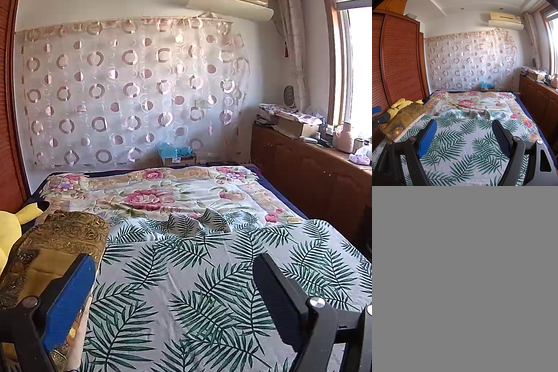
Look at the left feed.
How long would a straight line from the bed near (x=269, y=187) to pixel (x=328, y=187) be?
The distance is about 48.3 centimetres.
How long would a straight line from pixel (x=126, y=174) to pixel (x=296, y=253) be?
The distance is about 121.6 centimetres.
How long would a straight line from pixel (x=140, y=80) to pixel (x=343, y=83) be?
The distance is about 183.6 centimetres.
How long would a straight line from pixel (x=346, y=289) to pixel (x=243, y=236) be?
The distance is about 24.4 centimetres.
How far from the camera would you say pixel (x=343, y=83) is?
Roughly 145.8 centimetres from the viewpoint.
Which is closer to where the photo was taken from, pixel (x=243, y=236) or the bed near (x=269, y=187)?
Pixel (x=243, y=236) is closer to the camera.
